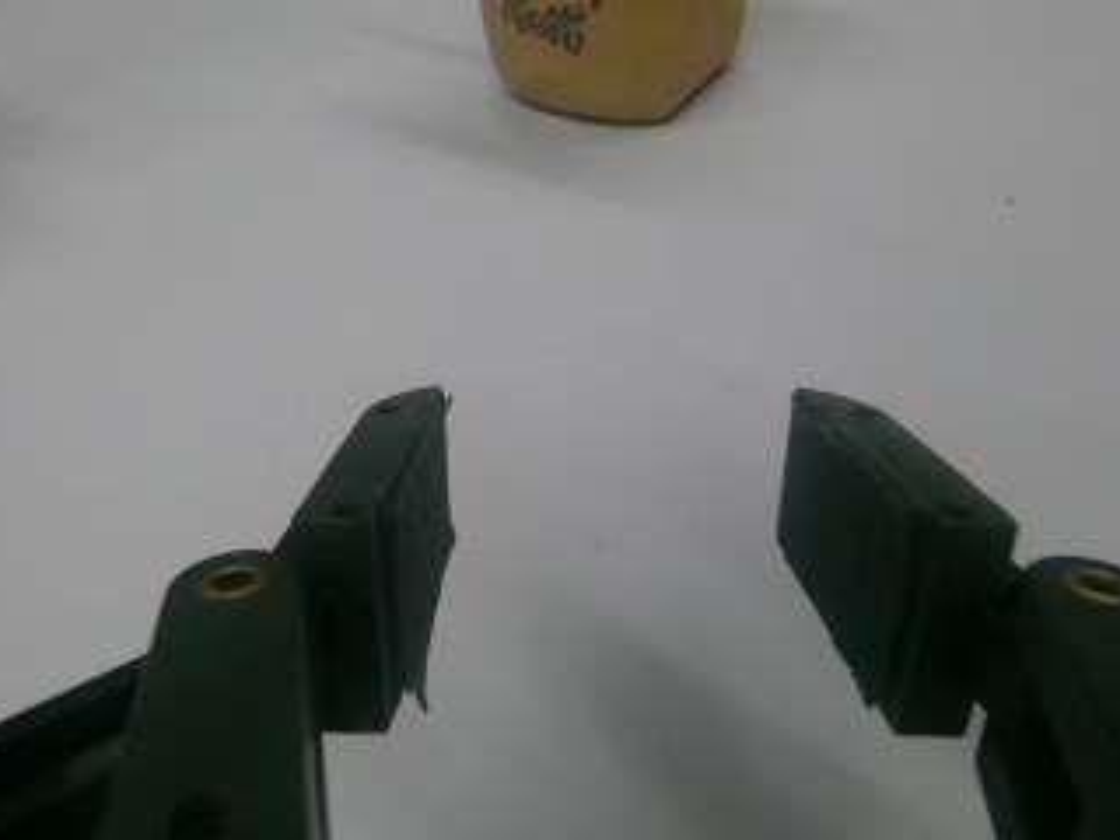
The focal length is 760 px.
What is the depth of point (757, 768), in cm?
11.8
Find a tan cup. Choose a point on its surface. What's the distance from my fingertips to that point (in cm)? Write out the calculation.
Where the fingertips would meet: at (611, 464), depth ≈ 11.2 cm
Tan cup: at (600, 61), depth ≈ 22.4 cm
Ahead = object depth - fingertip depth = 22.4 - 11.2 = 11.2 cm
Right of the fingertips ≈ 0.6 cm
Down from the fingertips ≈ -11.2 cm
Straight-line distance = sqrt(ahead^2 + right^2 + down^2) = sqrt(11.2^2 + 0.6^2 + (-11.2)^2) = 15.9 cm
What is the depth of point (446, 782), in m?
0.12
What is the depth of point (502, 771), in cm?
12.5
